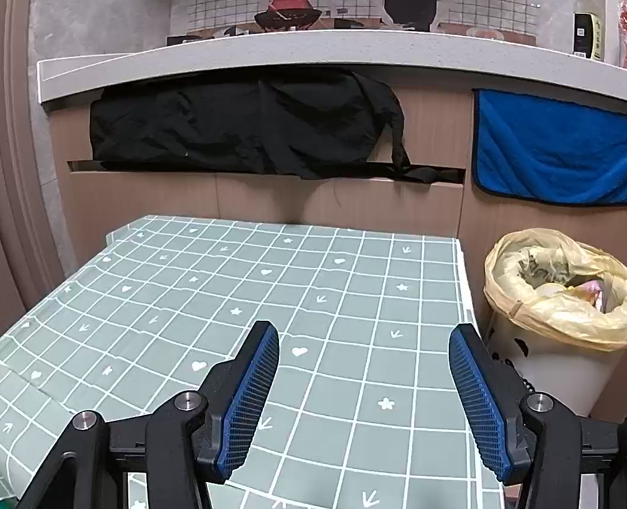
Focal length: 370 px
Where along the depth axis is the spot at (229, 320), counting from the camera?
[A] 16.9 in
[B] 10.6 in
=> [A]
Let me know the depth of the worktop at (252, 301).
[A] 7.7 in
[B] 18.2 in
[C] 5.0 in
[D] 11.9 in
=> [B]
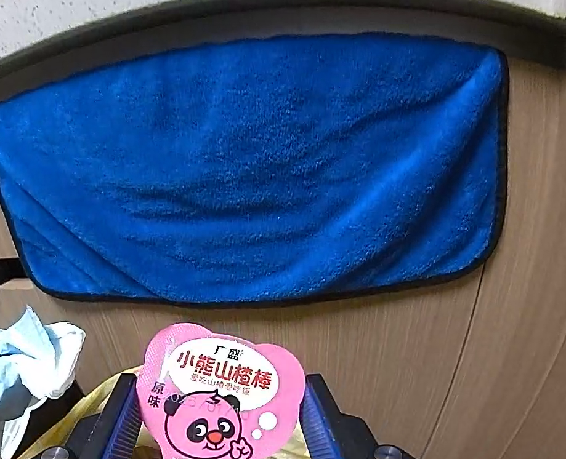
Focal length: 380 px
Where along the depth axis is the blue towel at (253, 175), counting from the camera?
[A] 18.8 in
[B] 40.6 in
[C] 8.7 in
=> [C]
Let me know the depth of the spot at (144, 74).
[A] 26.6 in
[B] 48.5 in
[C] 8.0 in
[D] 14.5 in
=> [C]
